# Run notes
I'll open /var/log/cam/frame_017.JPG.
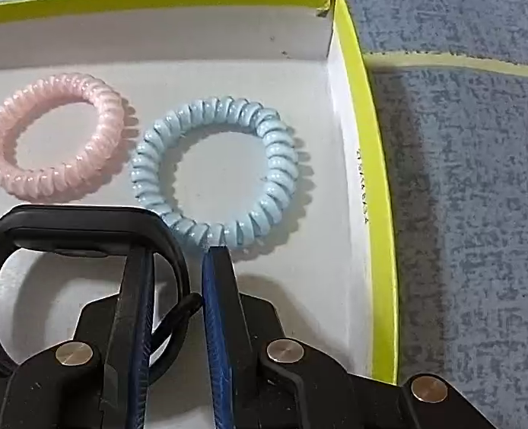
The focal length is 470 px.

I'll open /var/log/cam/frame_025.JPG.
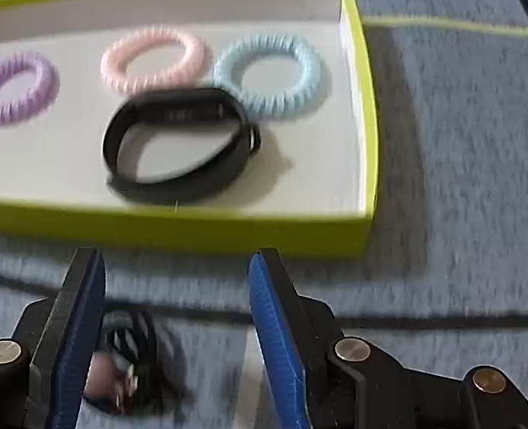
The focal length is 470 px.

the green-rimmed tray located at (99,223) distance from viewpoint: 16.0cm
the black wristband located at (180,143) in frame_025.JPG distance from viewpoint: 20.4cm
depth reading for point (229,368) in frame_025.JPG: 15.4cm
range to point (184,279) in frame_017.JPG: 12.0cm
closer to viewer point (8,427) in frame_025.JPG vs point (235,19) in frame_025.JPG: Point (8,427) in frame_025.JPG
